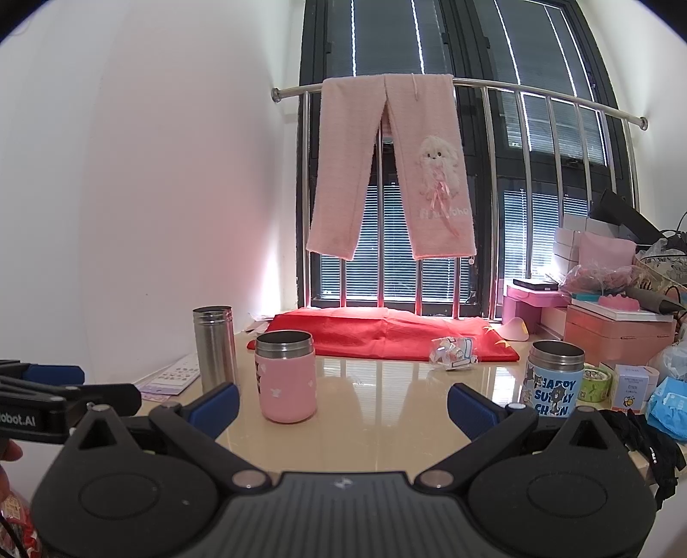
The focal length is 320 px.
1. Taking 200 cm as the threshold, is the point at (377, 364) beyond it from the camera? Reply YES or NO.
NO.
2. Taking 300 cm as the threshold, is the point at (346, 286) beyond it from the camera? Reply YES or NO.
NO.
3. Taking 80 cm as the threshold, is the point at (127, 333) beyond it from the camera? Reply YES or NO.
NO.
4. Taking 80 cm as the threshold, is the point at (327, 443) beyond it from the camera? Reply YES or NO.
NO.
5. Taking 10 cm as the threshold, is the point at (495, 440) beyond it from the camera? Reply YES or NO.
NO.
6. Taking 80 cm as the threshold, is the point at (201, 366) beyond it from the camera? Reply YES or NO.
NO.
